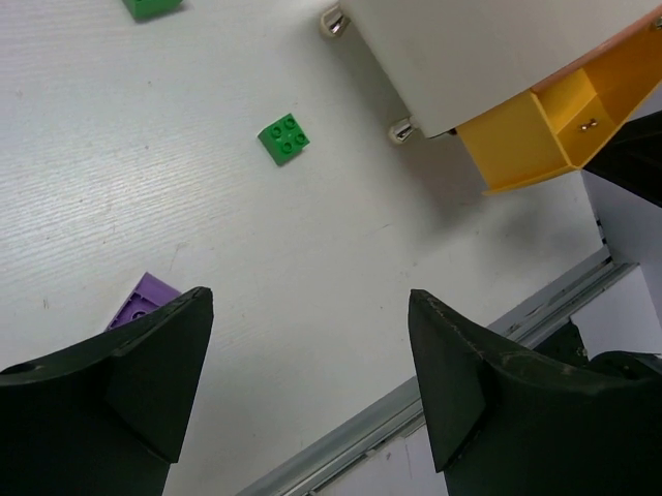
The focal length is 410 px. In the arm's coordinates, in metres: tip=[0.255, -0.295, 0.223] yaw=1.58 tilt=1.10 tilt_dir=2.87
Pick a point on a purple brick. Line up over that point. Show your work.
Purple brick: pixel (146, 300)
Spot straight below the gripper: (198, 303)
Offset right in the image ≈ -0.041 m
Offset up in the image ≈ 0.001 m
Image right, in the arm's axes = (cos(yaw), sin(yaw)) = (cos(1.58), sin(1.58)) = (-0.009, 1.000)
Image up, in the arm's axes = (-sin(yaw), cos(yaw)) = (-1.000, -0.009)
Move = offset right · image right + offset up · image up = -0.041 · (-0.009, 1.000) + 0.001 · (-1.000, -0.009) = (-0.001, -0.041) m
New position = tip + move = (0.255, -0.295) + (-0.001, -0.041) = (0.254, -0.336) m
Length of the move = √((-0.001)² + (-0.041)²) = 0.041 m
Lined up before the move (within 0.02 m)? 0.041 ≥ 0.02, so no
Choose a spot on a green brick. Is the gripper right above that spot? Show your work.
Green brick: pixel (284, 140)
Spot straight below the gripper: (198, 303)
Offset right in the image ≈ 0.063 m
Offset up in the image ≈ 0.142 m
Image right, in the arm's axes = (cos(yaw), sin(yaw)) = (cos(1.58), sin(1.58)) = (-0.009, 1.000)
Image up, in the arm's axes = (-sin(yaw), cos(yaw)) = (-1.000, -0.009)
Move = offset right · image right + offset up · image up = 0.063 · (-0.009, 1.000) + 0.142 · (-1.000, -0.009) = (-0.143, 0.062) m
New position = tip + move = (0.255, -0.295) + (-0.143, 0.062) = (0.112, -0.233) m
Length of the move = √((-0.143)² + 0.062²) = 0.156 m
Lined up (within 0.02 m)? 0.156 ≥ 0.02, so no
